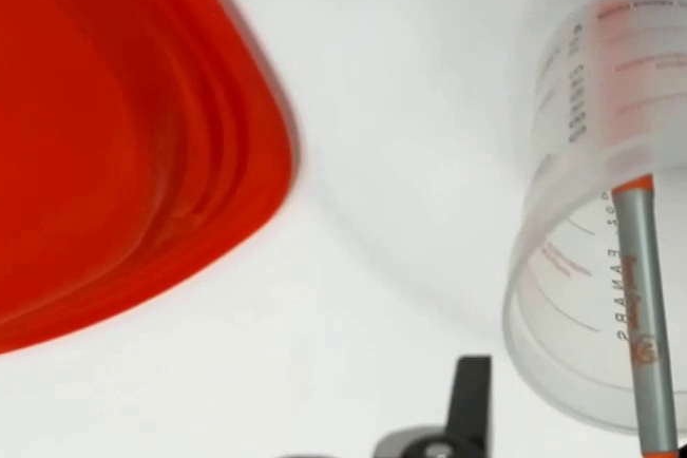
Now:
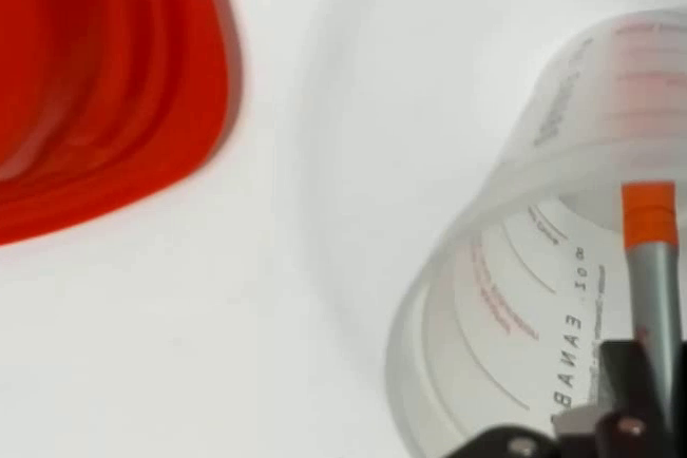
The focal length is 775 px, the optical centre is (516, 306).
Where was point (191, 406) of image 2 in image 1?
[306, 395]
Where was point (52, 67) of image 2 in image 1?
[152, 163]
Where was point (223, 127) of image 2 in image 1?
[290, 174]
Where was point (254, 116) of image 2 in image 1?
[312, 159]
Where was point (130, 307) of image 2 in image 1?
[241, 329]
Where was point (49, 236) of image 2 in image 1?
[166, 290]
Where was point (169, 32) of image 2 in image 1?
[236, 113]
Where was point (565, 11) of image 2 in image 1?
[541, 21]
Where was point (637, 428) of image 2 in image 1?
on the gripper
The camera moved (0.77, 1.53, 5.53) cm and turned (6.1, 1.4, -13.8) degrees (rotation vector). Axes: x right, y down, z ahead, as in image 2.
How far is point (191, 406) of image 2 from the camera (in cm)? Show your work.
In image 1: (306, 395)
Lens distortion: small
With the camera's turn undone = (306, 395) rotated by (-6.1, -1.4, 13.8) degrees = (257, 423)
Shift in x = 257 - 191 = 66 px
Pixels from centre = 257 - 516 = -259 px
Depth = (focal length * move right - pixels from centre * move ahead) / shift = (775 * 0.77 - (-259) * 5.53) / 66 = (596.75 - (-1432.27)) / 66 = 2029.02 / 66 = 30.7 cm
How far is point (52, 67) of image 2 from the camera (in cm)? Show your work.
In image 1: (152, 163)
Lens distortion: small
With the camera's turn undone = (152, 163) rotated by (-6.1, -1.4, 13.8) degrees = (171, 161)
Shift in x = 171 - 52 = 119 px
Pixels from centre = 171 - 516 = -345 px
Depth = (focal length * move right - pixels from centre * move ahead) / shift = (775 * 0.77 - (-345) * 5.53) / 119 = (596.75 - (-1907.85)) / 119 = 2504.6 / 119 = 21.0 cm
